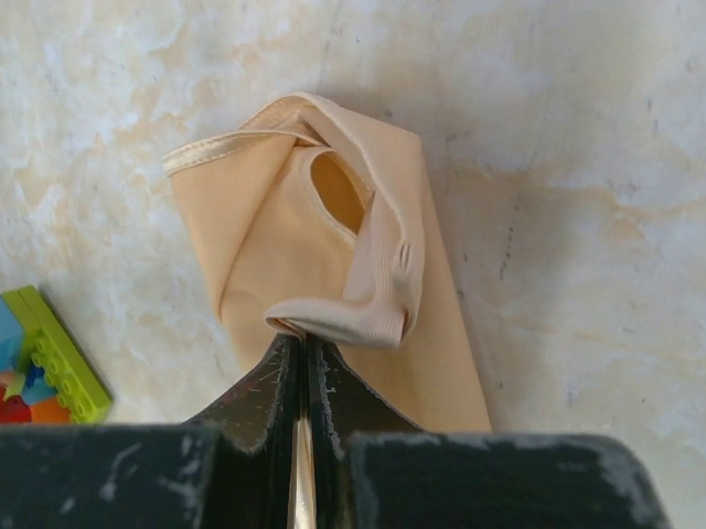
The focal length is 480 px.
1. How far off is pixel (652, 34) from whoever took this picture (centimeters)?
11.5 cm
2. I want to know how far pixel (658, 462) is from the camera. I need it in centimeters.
13.2 cm
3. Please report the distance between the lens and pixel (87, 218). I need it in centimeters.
24.8 cm
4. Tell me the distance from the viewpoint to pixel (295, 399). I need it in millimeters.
92 mm
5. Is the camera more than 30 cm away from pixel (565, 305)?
no
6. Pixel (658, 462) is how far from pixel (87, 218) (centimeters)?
26.5 cm
